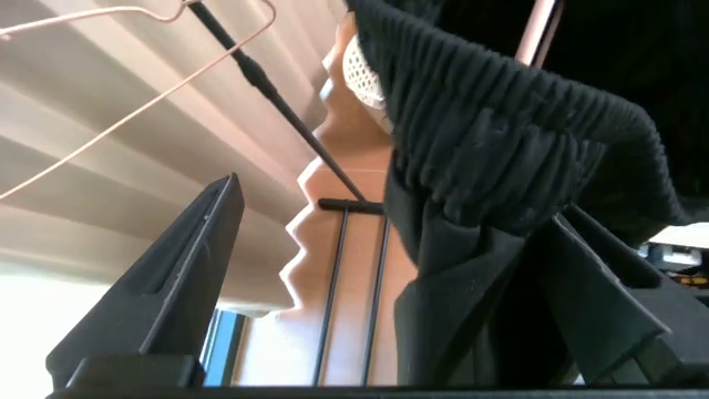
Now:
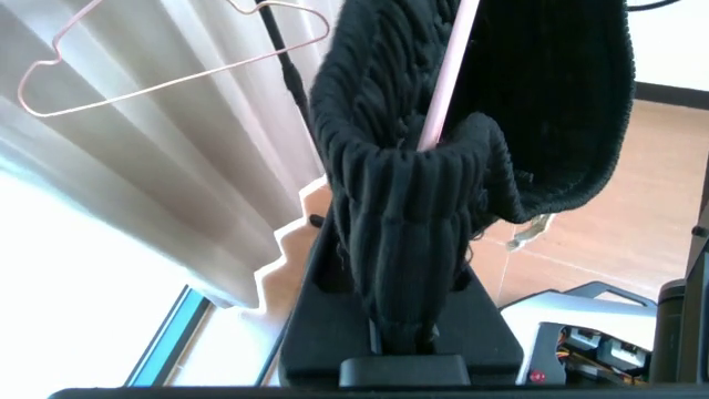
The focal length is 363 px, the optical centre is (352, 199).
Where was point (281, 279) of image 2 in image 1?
[308, 271]
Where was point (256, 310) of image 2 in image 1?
[293, 309]
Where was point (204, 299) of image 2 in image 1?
[238, 315]
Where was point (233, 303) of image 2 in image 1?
[267, 309]
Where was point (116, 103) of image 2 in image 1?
[74, 159]
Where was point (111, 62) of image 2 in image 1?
[54, 116]
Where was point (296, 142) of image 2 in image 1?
[279, 132]
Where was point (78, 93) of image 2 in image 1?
[29, 164]
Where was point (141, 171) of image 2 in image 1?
[129, 218]
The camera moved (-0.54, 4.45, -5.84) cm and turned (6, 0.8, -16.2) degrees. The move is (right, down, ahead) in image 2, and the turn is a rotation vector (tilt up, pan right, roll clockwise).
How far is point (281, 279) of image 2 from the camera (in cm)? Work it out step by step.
In image 1: (308, 271)
Lens distortion: small
Corrected for the turn = (308, 271) rotated by (-6, -0.8, 16.2) degrees = (277, 295)
Parallax in y = 295 − 279 = 16 px
Pixels from centre = 295 − 199 = 96 px
Depth = (focal length × move down − pixels from centre × move ahead) ÷ parallax = (363 × 4.45 − 96 × (-5.84)) ÷ 16 = (1615.35 − (-560.64)) ÷ 16 = 2175.99 ÷ 16 = 136.0 cm
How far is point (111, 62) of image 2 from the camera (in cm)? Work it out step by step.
In image 1: (54, 116)
Lens distortion: small
Corrected for the turn = (54, 116) rotated by (-6, -0.8, 16.2) degrees = (84, 76)
Parallax in x = 84 − 111 = -27 px
Pixels from centre = 84 − 352 = -268 px
Depth = (focal length × move right − pixels from centre × move ahead) ÷ parallax = (363 × (-0.54) − (-268) × (-5.84)) ÷ (-27) = (-196.02 − 1565.12) ÷ (-27) = -1761.14 ÷ (-27) = 65.2 cm
